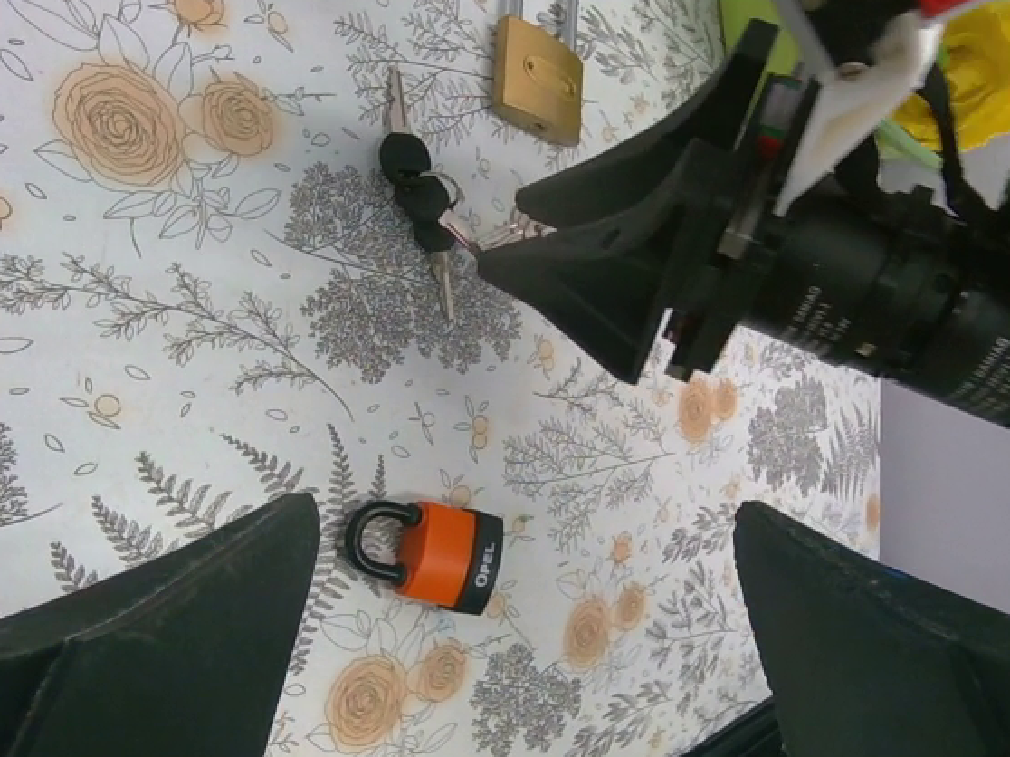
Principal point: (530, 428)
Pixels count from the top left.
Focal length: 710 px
so where's the key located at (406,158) relative to the camera? x, y, z please, in millimeters, axes x right, y down, z forward.
(-53, -114, 299)

